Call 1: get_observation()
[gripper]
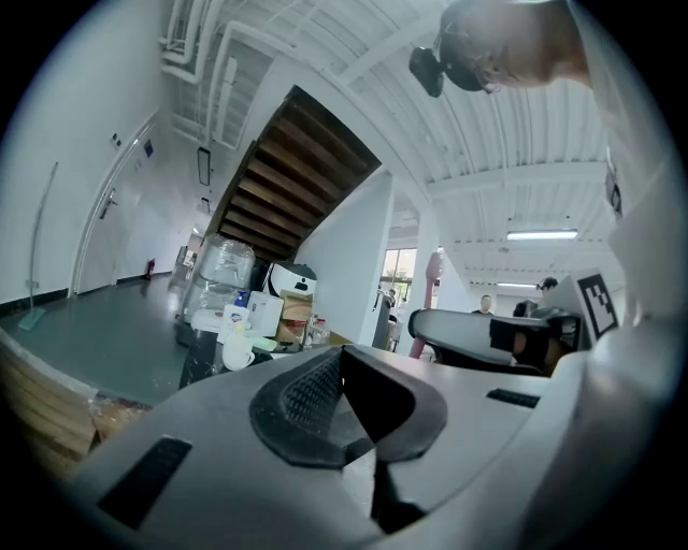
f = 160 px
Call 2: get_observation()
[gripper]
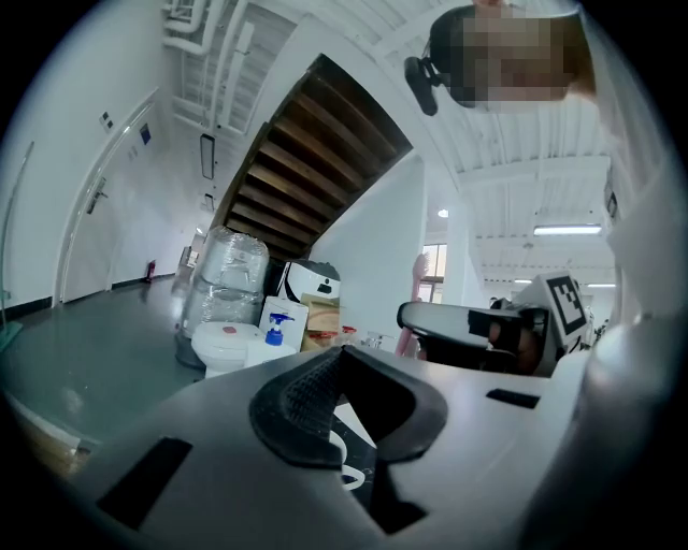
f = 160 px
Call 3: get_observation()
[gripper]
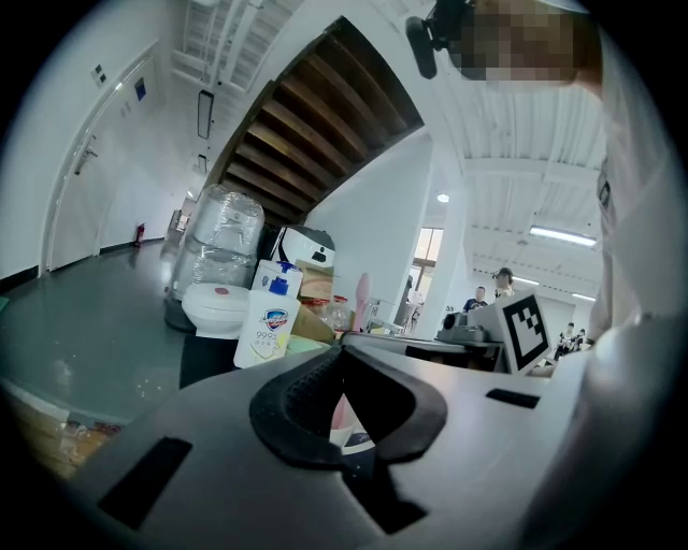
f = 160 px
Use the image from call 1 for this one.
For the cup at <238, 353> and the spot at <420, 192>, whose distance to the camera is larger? spot at <420, 192>
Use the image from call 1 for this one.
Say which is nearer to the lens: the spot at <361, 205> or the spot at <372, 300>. spot at <372, 300>
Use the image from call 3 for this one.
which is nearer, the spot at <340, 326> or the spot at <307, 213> spot at <340, 326>
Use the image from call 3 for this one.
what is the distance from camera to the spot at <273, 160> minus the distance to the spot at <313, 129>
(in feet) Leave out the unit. 0.7
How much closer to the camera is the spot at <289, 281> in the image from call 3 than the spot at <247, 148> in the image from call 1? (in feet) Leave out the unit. 2.1
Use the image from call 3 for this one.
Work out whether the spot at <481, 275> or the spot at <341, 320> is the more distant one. spot at <481, 275>
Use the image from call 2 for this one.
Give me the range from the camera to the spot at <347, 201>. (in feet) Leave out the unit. 6.3
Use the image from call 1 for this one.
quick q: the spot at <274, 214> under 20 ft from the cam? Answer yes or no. Yes.
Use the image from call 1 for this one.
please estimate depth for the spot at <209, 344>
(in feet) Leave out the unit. 1.4
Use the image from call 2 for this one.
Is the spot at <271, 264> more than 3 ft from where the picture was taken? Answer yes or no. Yes.
